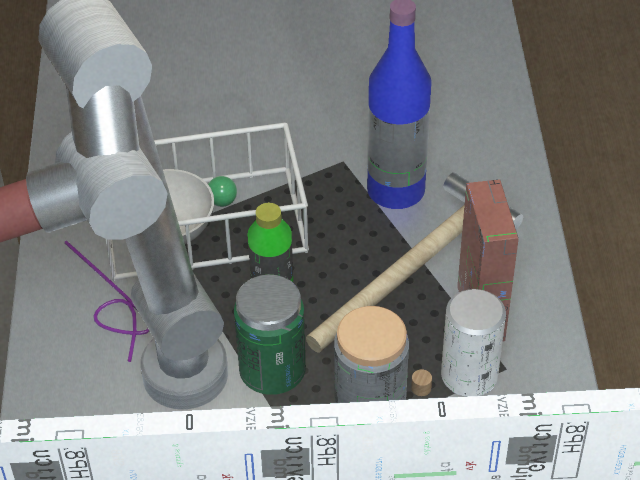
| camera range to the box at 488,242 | 161 cm |
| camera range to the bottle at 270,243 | 173 cm |
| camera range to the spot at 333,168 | 195 cm |
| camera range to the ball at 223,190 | 187 cm |
